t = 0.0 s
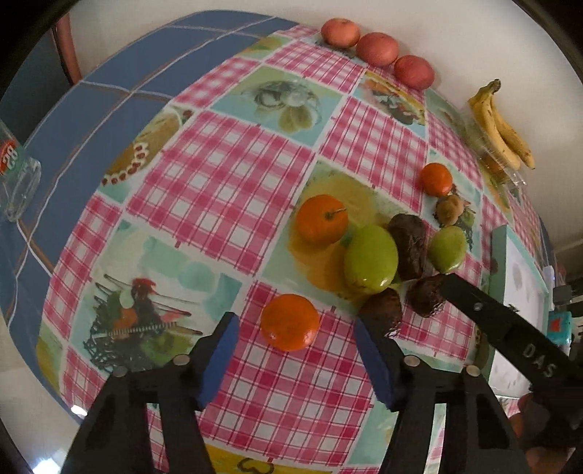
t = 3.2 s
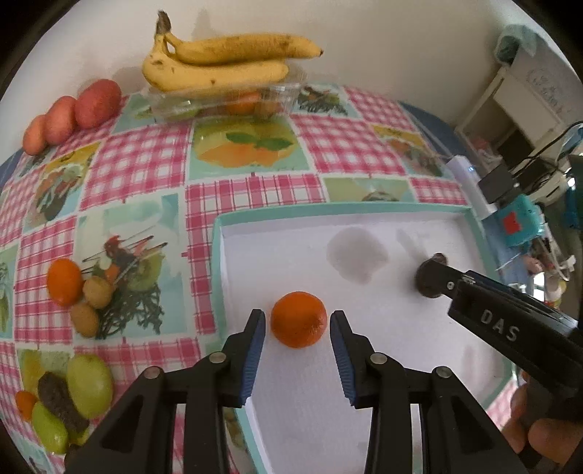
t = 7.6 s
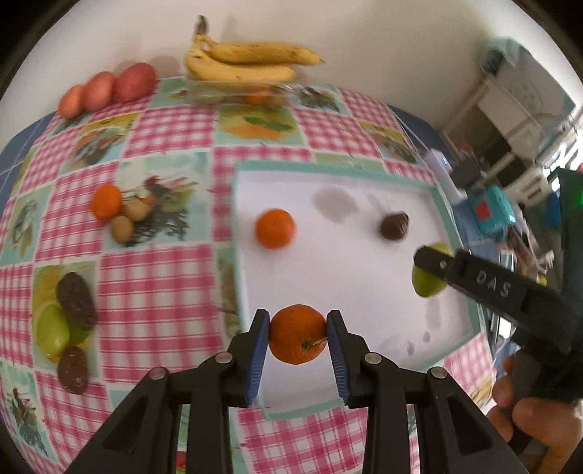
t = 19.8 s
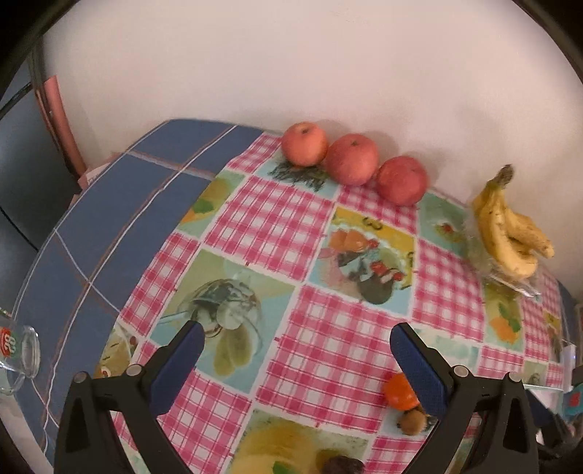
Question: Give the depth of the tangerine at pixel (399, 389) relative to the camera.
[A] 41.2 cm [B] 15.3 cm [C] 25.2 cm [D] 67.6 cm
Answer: B

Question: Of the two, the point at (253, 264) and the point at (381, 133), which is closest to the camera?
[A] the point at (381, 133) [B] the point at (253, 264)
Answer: B

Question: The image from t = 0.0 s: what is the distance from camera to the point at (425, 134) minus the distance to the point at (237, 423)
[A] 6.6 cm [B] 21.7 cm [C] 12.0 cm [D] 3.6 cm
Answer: C

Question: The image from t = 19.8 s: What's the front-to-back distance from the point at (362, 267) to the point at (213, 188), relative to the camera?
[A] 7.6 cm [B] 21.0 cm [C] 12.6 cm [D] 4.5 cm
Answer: D

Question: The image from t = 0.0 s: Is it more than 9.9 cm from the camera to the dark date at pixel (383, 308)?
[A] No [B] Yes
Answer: B

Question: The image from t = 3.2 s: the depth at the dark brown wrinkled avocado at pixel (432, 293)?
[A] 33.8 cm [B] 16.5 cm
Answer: B

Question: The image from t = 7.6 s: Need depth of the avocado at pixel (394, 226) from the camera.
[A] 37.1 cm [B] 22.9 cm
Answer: B

